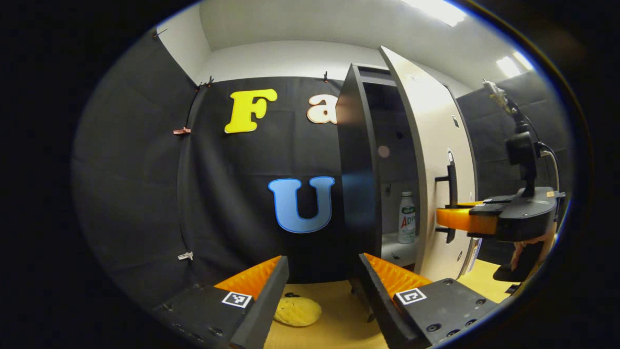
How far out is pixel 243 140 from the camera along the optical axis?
784 millimetres

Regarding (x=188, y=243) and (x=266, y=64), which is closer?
(x=188, y=243)

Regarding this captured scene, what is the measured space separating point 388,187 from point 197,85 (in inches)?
52.36

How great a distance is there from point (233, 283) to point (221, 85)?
1.14 metres

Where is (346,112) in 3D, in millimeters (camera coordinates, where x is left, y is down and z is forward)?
(-123, -240, 523)

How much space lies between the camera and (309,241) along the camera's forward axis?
759 millimetres

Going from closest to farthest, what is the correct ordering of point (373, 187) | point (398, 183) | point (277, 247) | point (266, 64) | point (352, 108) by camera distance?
point (373, 187) → point (352, 108) → point (398, 183) → point (277, 247) → point (266, 64)

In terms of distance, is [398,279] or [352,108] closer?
[398,279]

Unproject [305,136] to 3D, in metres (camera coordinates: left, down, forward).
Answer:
(0.027, -0.223, 0.844)

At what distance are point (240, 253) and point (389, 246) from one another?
69.9 centimetres

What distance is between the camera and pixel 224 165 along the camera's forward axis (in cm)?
75.8

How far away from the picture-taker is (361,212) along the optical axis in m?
0.44

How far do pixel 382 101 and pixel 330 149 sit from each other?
38.7 cm

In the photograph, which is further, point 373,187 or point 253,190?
point 253,190

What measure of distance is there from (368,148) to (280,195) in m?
0.52

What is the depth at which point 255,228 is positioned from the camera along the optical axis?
2.428 feet

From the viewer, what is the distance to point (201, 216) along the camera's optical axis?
2.305 feet

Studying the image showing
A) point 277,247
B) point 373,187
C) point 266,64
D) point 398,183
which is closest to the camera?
point 373,187

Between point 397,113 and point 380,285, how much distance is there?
2.715ft

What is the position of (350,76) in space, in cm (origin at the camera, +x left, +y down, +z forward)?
(-11.8, -34.0, 41.7)

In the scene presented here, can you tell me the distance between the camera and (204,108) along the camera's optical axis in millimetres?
769

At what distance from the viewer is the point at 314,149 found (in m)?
0.84

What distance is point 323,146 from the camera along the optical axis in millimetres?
851
